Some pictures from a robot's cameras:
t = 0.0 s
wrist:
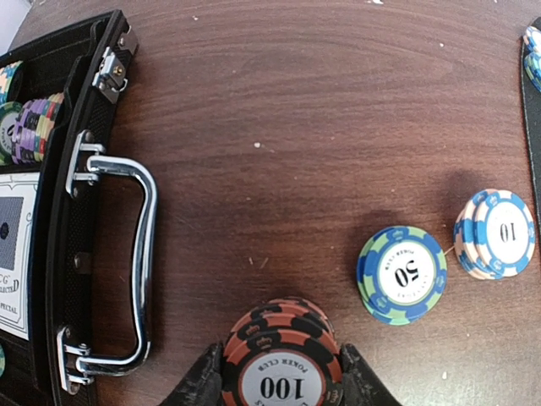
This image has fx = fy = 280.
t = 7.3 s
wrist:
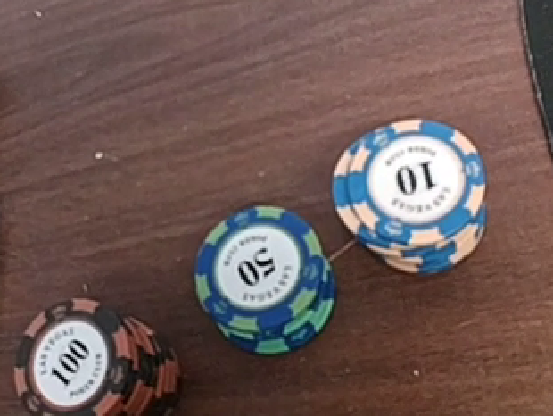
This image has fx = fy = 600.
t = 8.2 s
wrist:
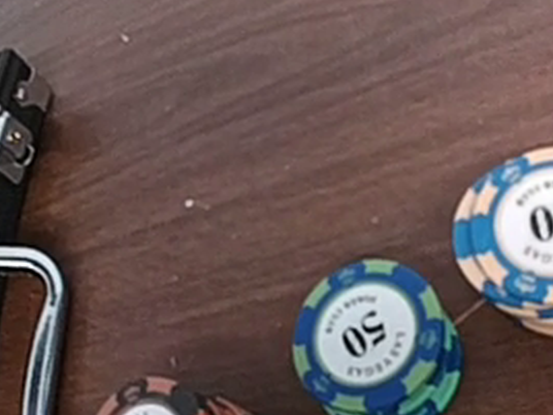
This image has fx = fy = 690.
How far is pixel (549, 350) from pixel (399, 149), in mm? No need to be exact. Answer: 78 millimetres.
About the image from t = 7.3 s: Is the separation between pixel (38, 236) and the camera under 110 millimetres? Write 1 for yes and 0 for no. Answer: 0
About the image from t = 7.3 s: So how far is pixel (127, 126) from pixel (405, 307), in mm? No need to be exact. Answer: 131 millimetres.
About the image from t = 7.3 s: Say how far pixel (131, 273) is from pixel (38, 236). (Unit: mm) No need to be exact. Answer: 47 millimetres.
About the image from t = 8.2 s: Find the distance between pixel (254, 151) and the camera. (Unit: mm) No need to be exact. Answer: 235 millimetres.
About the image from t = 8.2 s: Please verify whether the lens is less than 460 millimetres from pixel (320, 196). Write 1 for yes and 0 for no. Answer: 1
